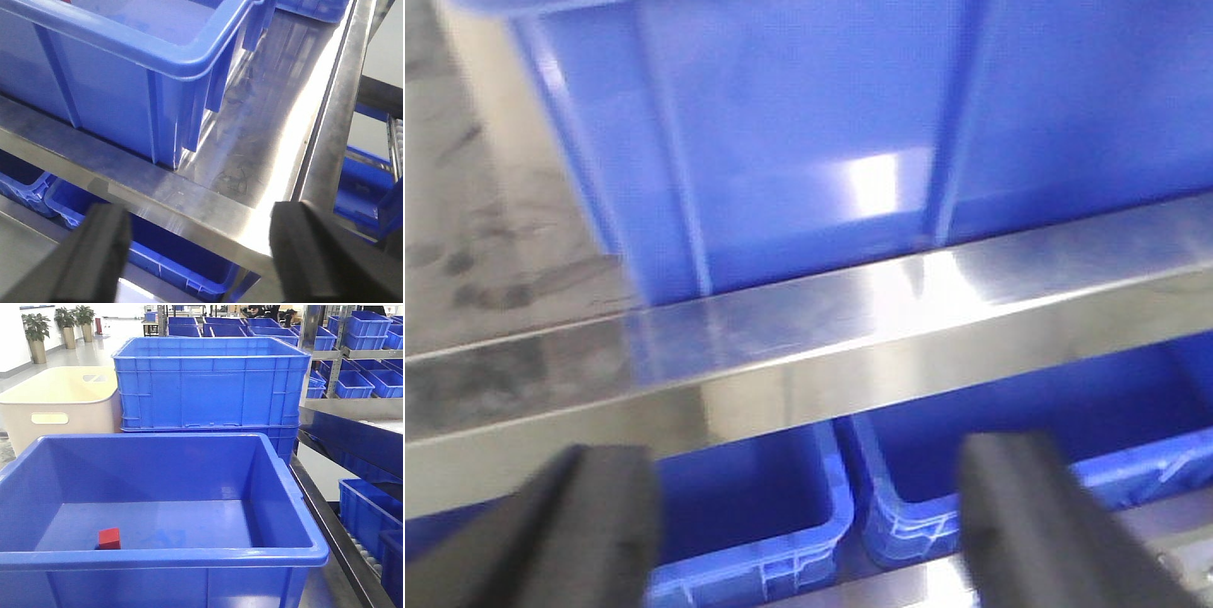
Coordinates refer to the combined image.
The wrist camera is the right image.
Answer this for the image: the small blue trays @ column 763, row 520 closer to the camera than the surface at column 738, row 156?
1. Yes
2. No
2
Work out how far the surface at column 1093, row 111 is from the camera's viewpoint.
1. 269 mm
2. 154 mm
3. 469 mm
1
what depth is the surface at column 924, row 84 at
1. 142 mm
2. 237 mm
2
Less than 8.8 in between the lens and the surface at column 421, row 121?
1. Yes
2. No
2
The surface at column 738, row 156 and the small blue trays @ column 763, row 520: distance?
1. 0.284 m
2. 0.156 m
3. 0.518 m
3
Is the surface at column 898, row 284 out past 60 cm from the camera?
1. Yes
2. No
2
